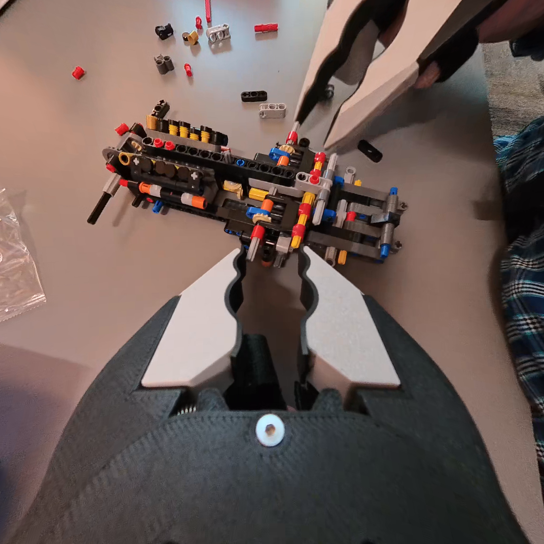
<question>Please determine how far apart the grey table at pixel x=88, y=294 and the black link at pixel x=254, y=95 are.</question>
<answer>It's about 211 mm.</answer>
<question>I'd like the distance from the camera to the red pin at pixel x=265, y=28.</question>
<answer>228 mm, roughly.</answer>
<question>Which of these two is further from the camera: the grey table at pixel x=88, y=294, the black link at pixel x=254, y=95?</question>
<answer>The black link, I'd say.</answer>
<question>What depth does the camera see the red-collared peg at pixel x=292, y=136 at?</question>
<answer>Roughly 165 mm.</answer>
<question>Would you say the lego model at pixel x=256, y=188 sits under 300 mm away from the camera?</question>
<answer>yes</answer>
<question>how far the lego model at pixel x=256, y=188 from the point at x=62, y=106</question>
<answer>I'd say 201 mm.</answer>
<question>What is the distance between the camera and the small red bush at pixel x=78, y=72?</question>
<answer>Roughly 207 mm.</answer>
